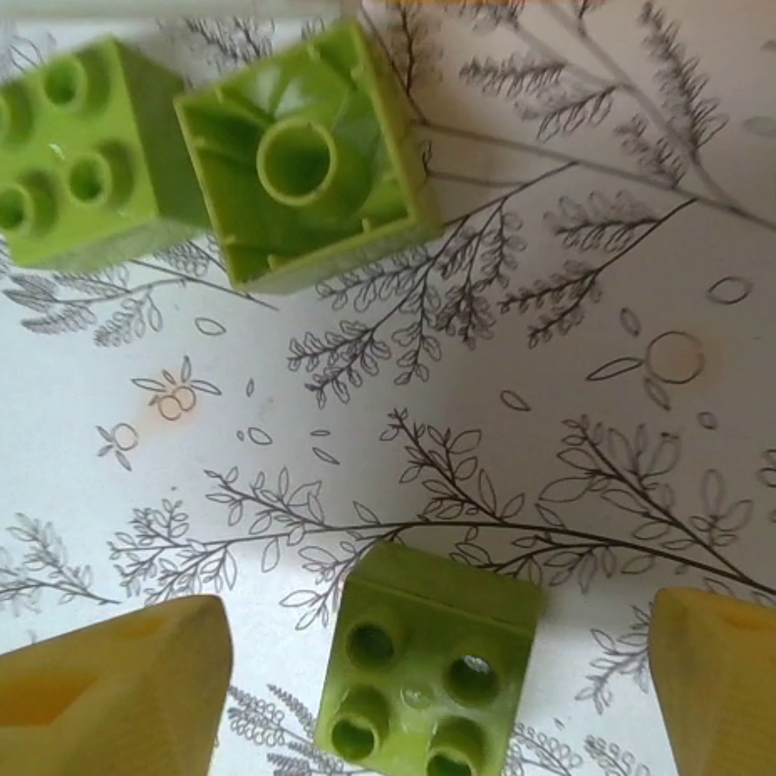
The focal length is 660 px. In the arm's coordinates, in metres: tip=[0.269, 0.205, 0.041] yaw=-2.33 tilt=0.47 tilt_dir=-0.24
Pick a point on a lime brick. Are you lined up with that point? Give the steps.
Lime brick: at (436, 632)
Spot straight below the gripper: (455, 597)
Error right in the image ≈ -0.003 m
Error up in the image ≈ -0.006 m
Image right, in the arm's axes = (cos(yaw), sin(yaw)) = (cos(-2.33), sin(-2.33)) = (-0.688, -0.725)
Image up, in the arm's axes = (-sin(yaw), cos(yaw)) = (0.725, -0.688)
Move = error right × image right + error up × image up = -0.003 × (-0.688, -0.725) + (-0.006) × (0.725, -0.688) = (-0.002, 0.006) m
Target = tip + move = (0.269, 0.205) + (-0.002, 0.006) = (0.267, 0.211) m
Distance to move = √((-0.002)² + 0.006²) = 0.006 m
Lined up (within 0.02 m)? 0.006 < 0.02, so yes
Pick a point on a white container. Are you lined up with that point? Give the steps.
White container: at (86, 4)
Spot straight below the gripper: (455, 597)
Error right in the image ≈ -0.052 m
Error up in the image ≈ 0.093 m
Image right, in the arm's axes = (cos(yaw), sin(yaw)) = (cos(-2.33), sin(-2.33)) = (-0.688, -0.725)
Image up, in the arm's axes = (-sin(yaw), cos(yaw)) = (0.725, -0.688)
Move = error right × image right + error up × image up = -0.052 × (-0.688, -0.725) + 0.093 × (0.725, -0.688) = (0.103, -0.026) m
Target = tip + move = (0.269, 0.205) + (0.103, -0.026) = (0.372, 0.179) m
Distance to move = √(0.103² + (-0.026)²) = 0.106 m
Lined up (within 0.02 m)? 0.106 ≥ 0.02, so no
